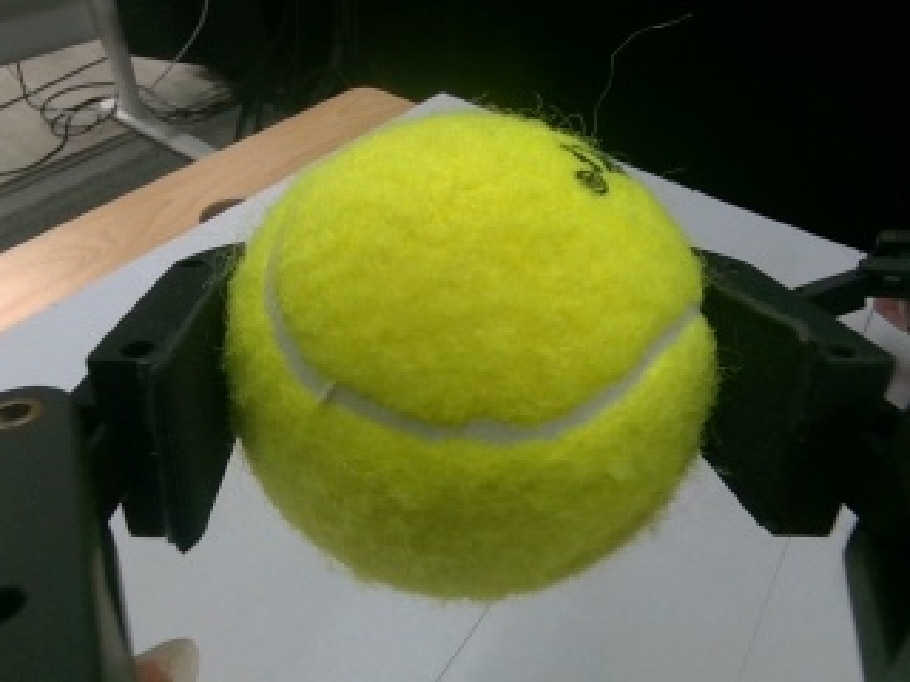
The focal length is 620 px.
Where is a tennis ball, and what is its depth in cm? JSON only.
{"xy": [470, 336], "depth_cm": 7.4}
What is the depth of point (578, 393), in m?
0.075
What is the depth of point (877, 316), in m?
0.396
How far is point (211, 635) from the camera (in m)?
0.240
